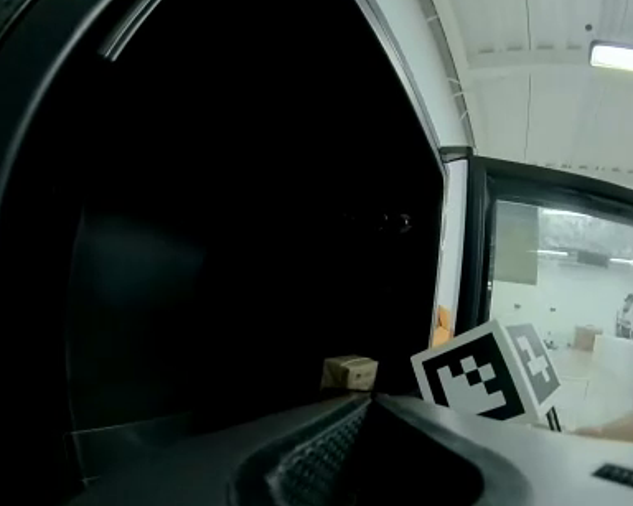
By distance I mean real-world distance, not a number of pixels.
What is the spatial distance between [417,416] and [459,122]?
2.82m

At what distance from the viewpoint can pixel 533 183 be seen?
0.24 meters

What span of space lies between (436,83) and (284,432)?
2031 millimetres

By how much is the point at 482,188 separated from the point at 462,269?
10.6cm

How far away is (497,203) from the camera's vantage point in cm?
26.8

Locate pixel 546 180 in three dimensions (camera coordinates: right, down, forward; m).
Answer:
(0.288, -0.103, 0.232)

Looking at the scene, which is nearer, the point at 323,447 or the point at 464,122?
the point at 323,447

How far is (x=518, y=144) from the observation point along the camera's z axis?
2352mm

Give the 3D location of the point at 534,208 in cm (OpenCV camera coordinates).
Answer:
(28.6, -6.7, 25.2)

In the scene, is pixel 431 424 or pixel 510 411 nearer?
pixel 431 424

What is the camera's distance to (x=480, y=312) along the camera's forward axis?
9.92 inches

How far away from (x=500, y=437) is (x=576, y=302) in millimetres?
325

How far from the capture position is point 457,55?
1447 millimetres

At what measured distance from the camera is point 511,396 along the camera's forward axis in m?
0.10

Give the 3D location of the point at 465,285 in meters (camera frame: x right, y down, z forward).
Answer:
(0.170, 0.036, 0.250)

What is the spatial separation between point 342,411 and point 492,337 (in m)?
0.10

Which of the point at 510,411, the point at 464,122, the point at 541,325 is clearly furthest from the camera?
the point at 464,122

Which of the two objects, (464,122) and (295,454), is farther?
(464,122)

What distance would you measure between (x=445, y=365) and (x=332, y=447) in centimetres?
9.9

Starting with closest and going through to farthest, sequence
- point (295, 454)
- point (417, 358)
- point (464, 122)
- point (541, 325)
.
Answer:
1. point (295, 454)
2. point (417, 358)
3. point (541, 325)
4. point (464, 122)

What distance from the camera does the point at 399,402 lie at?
0.09 m

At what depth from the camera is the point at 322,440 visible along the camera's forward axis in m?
0.07

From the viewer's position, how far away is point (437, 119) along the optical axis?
58.48 inches
